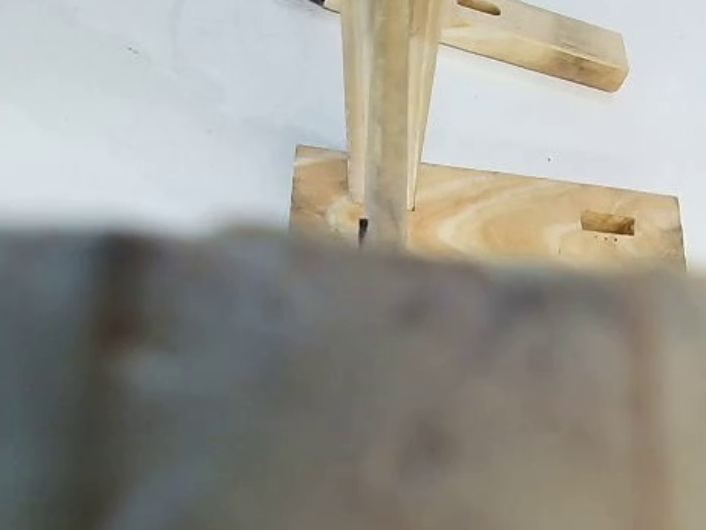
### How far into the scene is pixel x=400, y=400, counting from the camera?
It's 88 mm away.

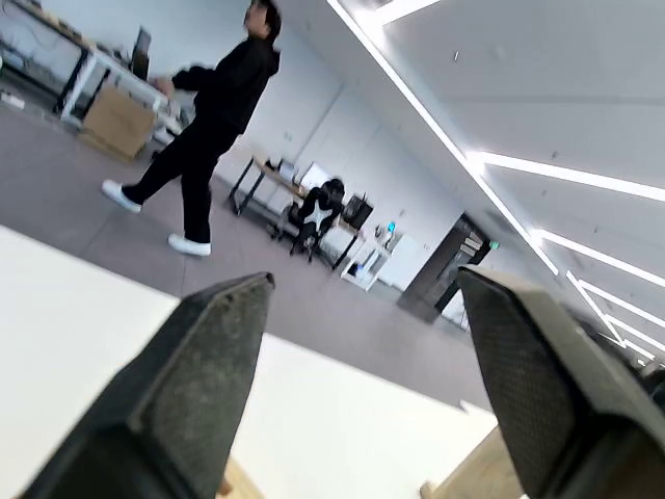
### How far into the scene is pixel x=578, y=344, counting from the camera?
It's 57 mm away.

